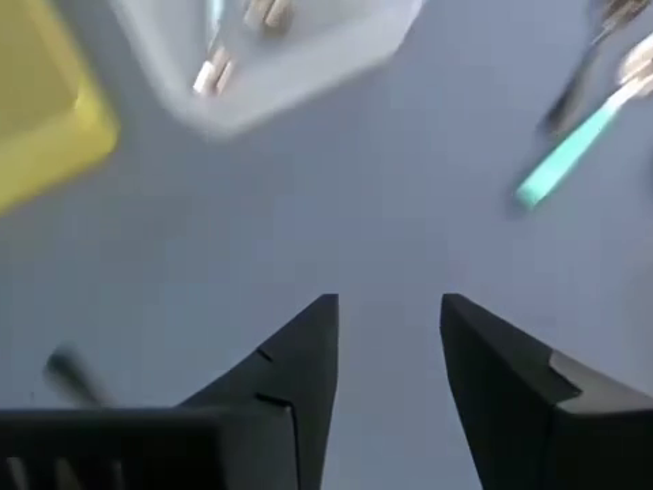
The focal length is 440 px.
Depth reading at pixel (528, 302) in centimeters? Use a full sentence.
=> Measured from the camera, pixel (528, 302) is 31 cm away.
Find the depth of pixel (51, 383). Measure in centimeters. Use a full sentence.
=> From the lens, pixel (51, 383) is about 30 cm away.
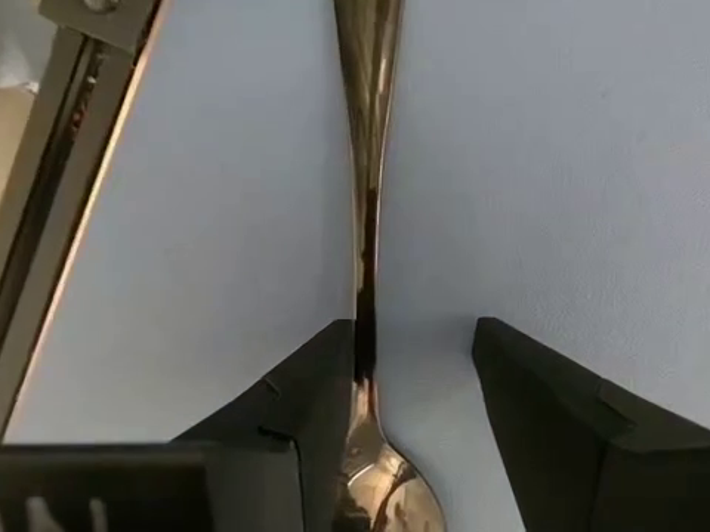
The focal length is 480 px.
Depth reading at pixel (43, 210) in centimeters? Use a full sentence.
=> Measured from the camera, pixel (43, 210) is 10 cm away.
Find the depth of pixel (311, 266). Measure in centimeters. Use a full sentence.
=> From the lens, pixel (311, 266) is about 10 cm away.
